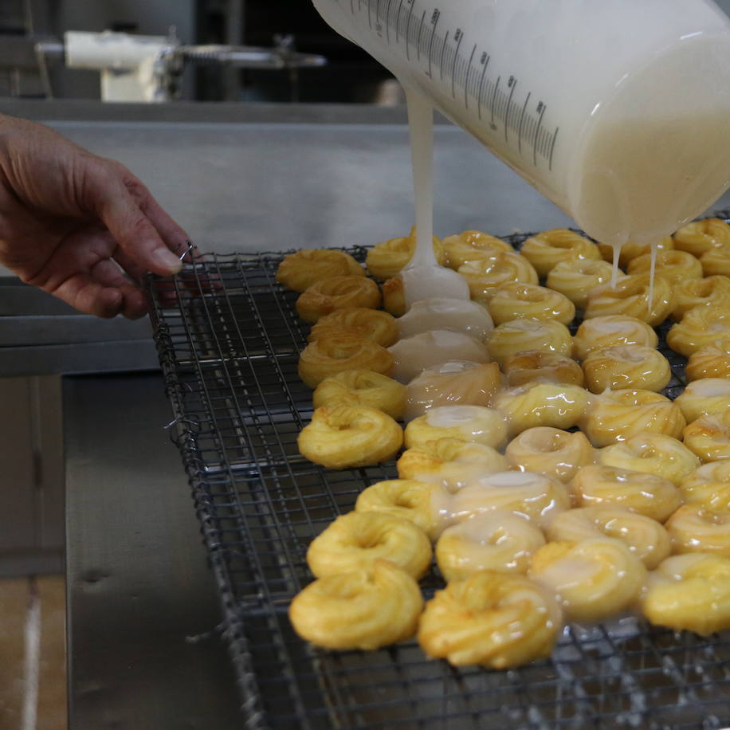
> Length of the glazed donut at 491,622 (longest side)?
0.060 meters
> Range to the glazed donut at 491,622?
0.709 meters
